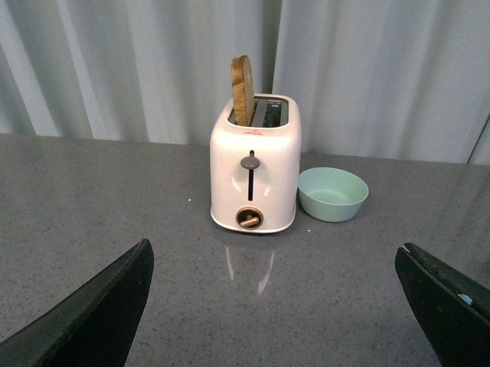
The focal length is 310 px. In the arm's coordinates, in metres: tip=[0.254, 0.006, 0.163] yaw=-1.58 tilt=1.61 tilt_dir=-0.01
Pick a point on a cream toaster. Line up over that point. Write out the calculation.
Cream toaster: at (254, 160)
Where the gripper would land: below the picture
Gap right in the picture ≈ 0.006 m
Gap up in the picture ≈ 0.260 m
Picture right, in the arm's axes = (cos(yaw), sin(yaw)) = (cos(-1.58), sin(-1.58)) = (-0.009, -1.000)
Picture up, in the arm's axes = (-sin(yaw), cos(yaw)) = (1.000, -0.009)
Move = gap right * picture right + gap up * picture up = 0.006 * (-0.009, -1.000) + 0.260 * (1.000, -0.009) = (0.260, -0.008) m
Target = tip + move = (0.254, 0.006) + (0.260, -0.008) = (0.514, -0.002) m
Distance to move = sqrt(0.260^2 + (-0.008)^2) = 0.260 m
Lined up to begin with (within 0.02 m)? 0.260 >= 0.02, so no
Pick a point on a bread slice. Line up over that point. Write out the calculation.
Bread slice: at (242, 83)
Where the gripper would land: below the picture
Gap right in the picture ≈ -0.011 m
Gap up in the picture ≈ 0.349 m
Picture right, in the arm's axes = (cos(yaw), sin(yaw)) = (cos(-1.58), sin(-1.58)) = (-0.009, -1.000)
Picture up, in the arm's axes = (-sin(yaw), cos(yaw)) = (1.000, -0.009)
Move = gap right * picture right + gap up * picture up = -0.011 * (-0.009, -1.000) + 0.349 * (1.000, -0.009) = (0.349, 0.008) m
Target = tip + move = (0.254, 0.006) + (0.349, 0.008) = (0.603, 0.014) m
Distance to move = sqrt(0.349^2 + 0.008^2) = 0.349 m
Lined up to begin with (within 0.02 m)? 0.349 >= 0.02, so no
